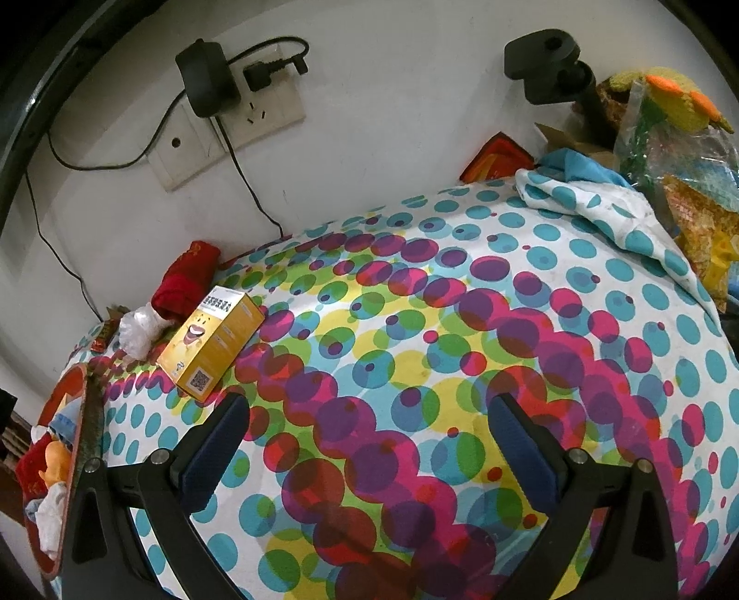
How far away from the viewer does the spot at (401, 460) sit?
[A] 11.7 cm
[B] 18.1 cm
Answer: [A] 11.7 cm
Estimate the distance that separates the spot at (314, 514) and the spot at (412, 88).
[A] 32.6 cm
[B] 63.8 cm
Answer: [A] 32.6 cm
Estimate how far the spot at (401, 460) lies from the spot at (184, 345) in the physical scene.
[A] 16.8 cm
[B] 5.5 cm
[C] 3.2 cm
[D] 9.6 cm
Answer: [A] 16.8 cm
